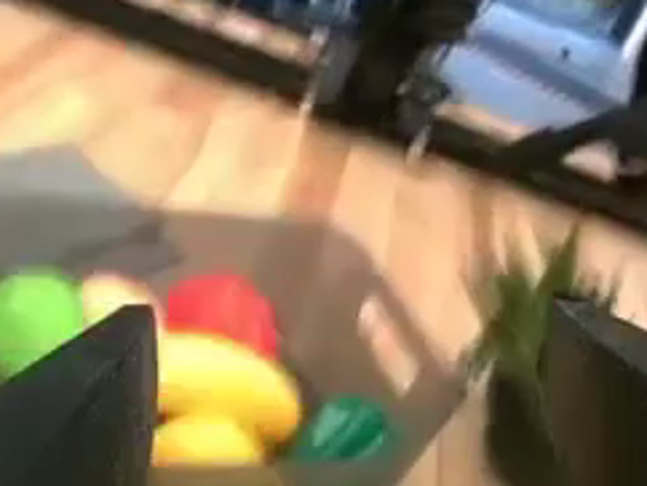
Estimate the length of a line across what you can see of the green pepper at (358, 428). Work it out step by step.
Actual size ≈ 3.7 cm
Edge pixels: (303, 428), (389, 428)
Apparent size = 389 - 303 = 86 px
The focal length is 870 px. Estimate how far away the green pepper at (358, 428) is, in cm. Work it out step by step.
Distance = focal length * actual size / apparent size = 870 * 3.7 / 86 = 37.4 cm
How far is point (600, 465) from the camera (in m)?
0.088
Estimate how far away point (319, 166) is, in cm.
70.7
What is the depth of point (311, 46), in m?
0.928
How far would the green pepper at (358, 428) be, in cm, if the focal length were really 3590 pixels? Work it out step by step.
Distance = focal length * actual size / apparent size = 3590 * 3.7 / 86 = 154.5 cm
